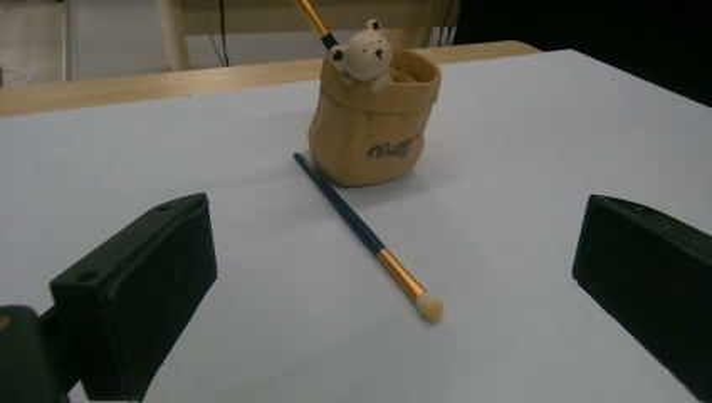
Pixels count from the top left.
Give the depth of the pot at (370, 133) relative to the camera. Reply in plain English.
22.6 cm or so.
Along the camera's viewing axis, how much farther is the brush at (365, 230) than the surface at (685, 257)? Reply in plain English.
15.3 cm, approximately.
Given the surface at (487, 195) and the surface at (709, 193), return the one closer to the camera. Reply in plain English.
The surface at (487, 195) sits closer.
